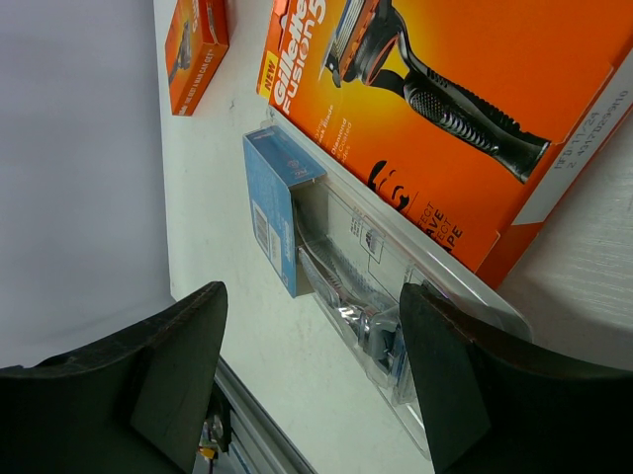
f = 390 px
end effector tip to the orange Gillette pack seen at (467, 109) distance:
8.2 cm.
